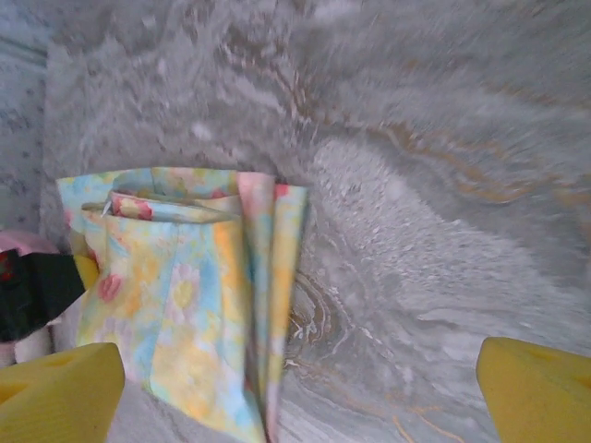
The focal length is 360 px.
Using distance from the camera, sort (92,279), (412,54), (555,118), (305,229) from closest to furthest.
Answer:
(555,118), (412,54), (305,229), (92,279)

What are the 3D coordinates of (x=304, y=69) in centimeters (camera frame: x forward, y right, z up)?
(26.1, 0.5, 11.0)

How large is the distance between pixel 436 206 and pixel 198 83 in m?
0.25

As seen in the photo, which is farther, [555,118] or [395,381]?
[395,381]

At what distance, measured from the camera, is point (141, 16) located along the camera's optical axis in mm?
416

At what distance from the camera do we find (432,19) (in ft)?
0.67

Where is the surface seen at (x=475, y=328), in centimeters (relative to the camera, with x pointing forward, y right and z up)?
(18.2, 9.1, -5.4)

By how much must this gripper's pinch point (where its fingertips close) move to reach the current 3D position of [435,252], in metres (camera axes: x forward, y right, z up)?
(0.103, 0.075, 0.019)

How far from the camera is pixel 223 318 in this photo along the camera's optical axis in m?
0.25

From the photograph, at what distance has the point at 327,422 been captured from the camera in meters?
0.23

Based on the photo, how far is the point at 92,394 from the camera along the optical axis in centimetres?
8.2

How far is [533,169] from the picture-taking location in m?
0.17

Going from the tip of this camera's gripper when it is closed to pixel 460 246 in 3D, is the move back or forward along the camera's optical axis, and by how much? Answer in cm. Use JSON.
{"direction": "forward", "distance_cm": 9.5}

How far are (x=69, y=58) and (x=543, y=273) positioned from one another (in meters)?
0.66

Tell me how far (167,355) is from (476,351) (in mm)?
226

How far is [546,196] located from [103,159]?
1.540ft

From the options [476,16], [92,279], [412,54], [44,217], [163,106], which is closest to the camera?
[476,16]

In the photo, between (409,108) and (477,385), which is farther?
(409,108)

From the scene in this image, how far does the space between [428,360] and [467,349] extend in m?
0.02

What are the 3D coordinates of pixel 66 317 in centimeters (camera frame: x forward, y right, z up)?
(49.9, -32.2, -13.4)

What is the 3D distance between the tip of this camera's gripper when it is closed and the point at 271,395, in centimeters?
19.3

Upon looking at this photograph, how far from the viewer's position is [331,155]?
0.24 metres

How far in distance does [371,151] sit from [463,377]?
13.6cm

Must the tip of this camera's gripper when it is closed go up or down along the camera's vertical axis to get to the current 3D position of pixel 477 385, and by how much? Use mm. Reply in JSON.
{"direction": "down", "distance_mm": 47}

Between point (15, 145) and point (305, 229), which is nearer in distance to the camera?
point (305, 229)

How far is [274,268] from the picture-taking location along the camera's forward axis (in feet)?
0.83

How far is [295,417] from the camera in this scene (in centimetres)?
24.9
